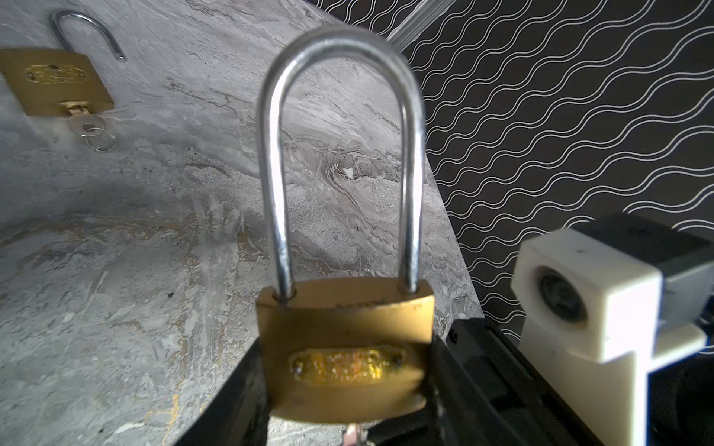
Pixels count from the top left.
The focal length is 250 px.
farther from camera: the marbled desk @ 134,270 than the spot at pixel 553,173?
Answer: No.
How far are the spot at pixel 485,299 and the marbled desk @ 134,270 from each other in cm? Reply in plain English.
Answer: Between the spot at pixel 485,299 and the marbled desk @ 134,270, the distance is 67.1 cm.
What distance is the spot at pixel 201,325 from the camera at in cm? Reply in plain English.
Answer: Relative to the camera, the spot at pixel 201,325 sits at a depth of 20.8 cm.
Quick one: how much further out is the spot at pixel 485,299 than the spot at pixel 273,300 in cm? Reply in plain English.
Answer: The spot at pixel 485,299 sits deeper in the scene than the spot at pixel 273,300, by 53.0 cm.
